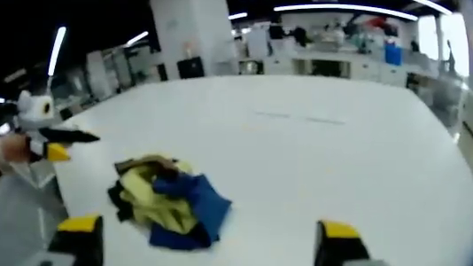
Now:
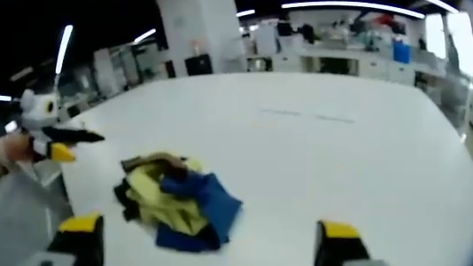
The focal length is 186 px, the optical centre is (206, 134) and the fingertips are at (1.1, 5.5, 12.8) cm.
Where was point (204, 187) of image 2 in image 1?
[195, 188]
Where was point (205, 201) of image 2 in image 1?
[195, 201]
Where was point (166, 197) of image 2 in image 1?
[158, 197]
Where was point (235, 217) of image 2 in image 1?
[225, 216]
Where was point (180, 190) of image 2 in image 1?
[171, 190]
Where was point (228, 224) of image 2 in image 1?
[218, 223]
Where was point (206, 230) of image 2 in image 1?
[197, 228]
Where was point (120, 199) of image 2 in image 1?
[114, 201]
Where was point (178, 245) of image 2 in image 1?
[171, 244]
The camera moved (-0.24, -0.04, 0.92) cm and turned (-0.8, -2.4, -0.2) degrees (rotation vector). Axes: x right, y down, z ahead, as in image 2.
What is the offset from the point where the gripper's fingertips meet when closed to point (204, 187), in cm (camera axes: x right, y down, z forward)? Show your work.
In image 1: (195, 188)
Lens distortion: small
With the camera's turn undone = (195, 188) rotated by (0.8, 2.4, 0.2) degrees = (203, 185)
Shift in y = 185 − 187 = -2 px, too small to triangulate
Depth by eye ≈ 22.8 cm
Right of the camera ≈ -0.2 cm
Down from the camera ≈ 6.7 cm
From the fingertips = (right, down, depth) − fingertips = (-0.2, 6.7, 22.8) − (1.1, 5.5, 12.8) = (-1.3, 1.2, 10.0) cm
Would closing now pinch that exact spot? no
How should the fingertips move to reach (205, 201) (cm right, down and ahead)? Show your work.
In image 1: (195, 201)
Lens distortion: small
With the camera's turn undone = (195, 201) rotated by (0.8, 2.4, 0.2) degrees = (203, 198)
Shift in y = 198 − 201 = -3 px, too small to triangulate
Depth by eye ≈ 21.5 cm
Right of the camera ≈ -0.2 cm
Down from the camera ≈ 8.1 cm
From the fingertips = (right, down, depth) − fingertips = (-0.2, 8.1, 21.5) − (1.1, 5.5, 12.8) = (-1.3, 2.6, 8.7) cm
Would closing now pinch that exact spot? no
